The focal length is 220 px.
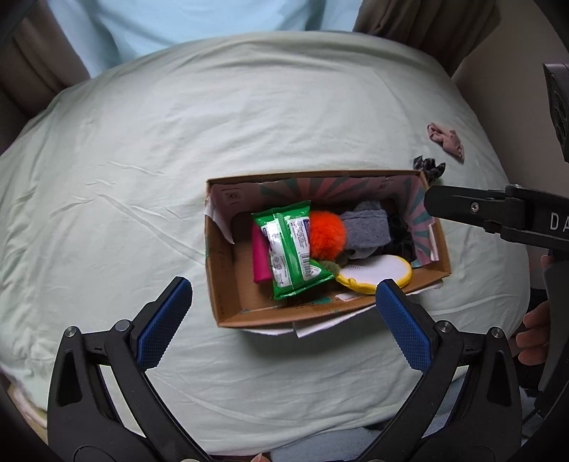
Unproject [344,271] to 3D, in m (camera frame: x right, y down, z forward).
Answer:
(0.083, 0.071, 0.287)

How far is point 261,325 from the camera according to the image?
0.689 feet

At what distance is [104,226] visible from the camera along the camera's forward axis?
1.019 ft

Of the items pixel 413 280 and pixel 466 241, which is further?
pixel 466 241

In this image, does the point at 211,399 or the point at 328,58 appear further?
the point at 328,58

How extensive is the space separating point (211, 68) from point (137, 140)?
255 mm

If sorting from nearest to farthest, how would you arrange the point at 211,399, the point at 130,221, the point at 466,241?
1. the point at 211,399
2. the point at 130,221
3. the point at 466,241

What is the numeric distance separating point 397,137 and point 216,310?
18.70 inches

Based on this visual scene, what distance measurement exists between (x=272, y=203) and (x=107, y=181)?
35.1 cm

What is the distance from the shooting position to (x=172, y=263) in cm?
30.6

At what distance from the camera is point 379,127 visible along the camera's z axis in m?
0.419

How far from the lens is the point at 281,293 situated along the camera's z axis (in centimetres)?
25.2

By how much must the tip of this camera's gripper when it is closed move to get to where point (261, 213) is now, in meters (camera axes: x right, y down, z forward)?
(-0.028, -0.043, 0.145)

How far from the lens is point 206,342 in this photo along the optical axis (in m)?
0.275

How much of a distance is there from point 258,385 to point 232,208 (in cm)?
27.6

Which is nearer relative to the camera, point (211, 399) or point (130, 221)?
point (211, 399)

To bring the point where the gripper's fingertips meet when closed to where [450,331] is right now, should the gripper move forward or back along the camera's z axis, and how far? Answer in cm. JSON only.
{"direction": "back", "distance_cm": 7.0}

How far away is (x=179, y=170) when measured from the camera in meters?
0.354

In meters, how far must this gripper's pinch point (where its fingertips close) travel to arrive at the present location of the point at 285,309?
0.140

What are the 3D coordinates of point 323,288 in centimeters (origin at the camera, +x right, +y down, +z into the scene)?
(5.5, 9.6, 29.3)

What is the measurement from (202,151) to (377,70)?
0.533 meters

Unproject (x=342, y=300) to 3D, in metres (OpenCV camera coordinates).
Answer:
(0.070, 0.097, 0.244)

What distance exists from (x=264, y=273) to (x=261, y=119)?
0.295m

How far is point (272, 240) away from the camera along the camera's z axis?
257mm

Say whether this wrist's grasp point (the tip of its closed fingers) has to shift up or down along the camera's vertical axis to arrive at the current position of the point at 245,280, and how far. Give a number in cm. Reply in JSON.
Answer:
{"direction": "down", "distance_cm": 5.3}

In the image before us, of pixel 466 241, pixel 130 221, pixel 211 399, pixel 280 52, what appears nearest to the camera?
pixel 211 399

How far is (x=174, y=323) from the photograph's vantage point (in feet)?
0.296
